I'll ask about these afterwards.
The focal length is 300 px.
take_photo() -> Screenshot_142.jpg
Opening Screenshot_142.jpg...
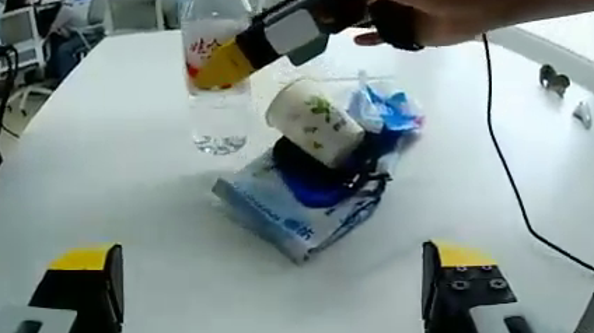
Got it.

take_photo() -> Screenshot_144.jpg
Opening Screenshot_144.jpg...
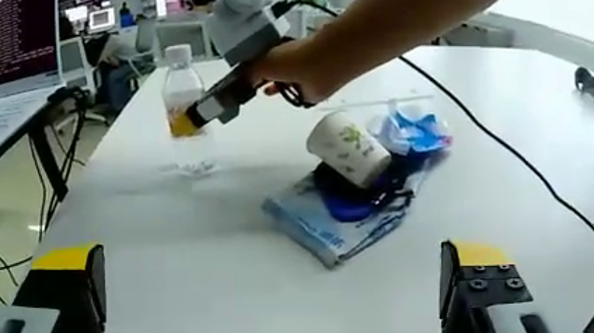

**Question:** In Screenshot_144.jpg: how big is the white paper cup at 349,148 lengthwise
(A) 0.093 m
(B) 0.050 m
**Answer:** (A)

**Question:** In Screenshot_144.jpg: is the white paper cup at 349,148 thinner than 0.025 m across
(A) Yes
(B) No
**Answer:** (B)

